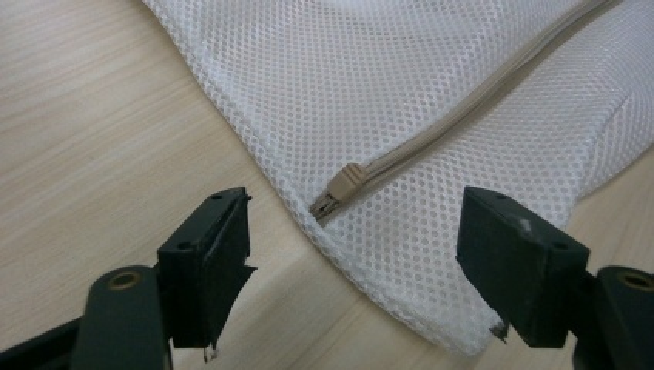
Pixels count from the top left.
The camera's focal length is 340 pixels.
Question: Find the beige zip and give the pixel. Answer in JSON.
Answer: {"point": [432, 142]}

Question: In this picture, how far from the camera is the point at 53,36? (in inches) Answer in JSON.
Answer: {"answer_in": 7.3}

